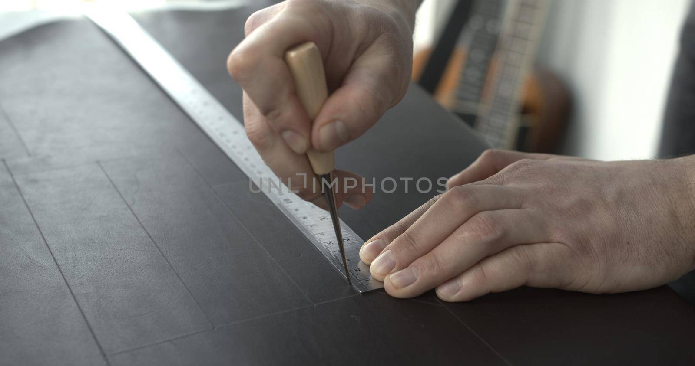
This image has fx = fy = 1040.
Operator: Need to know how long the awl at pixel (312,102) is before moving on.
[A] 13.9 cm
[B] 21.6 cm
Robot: [A]
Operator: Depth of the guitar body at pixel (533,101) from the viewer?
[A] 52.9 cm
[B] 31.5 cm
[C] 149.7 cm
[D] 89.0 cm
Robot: [C]
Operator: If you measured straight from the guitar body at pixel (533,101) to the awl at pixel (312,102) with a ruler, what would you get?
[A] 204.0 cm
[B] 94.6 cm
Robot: [B]
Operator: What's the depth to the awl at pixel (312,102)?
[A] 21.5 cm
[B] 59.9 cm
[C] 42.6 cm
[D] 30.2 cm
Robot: [B]
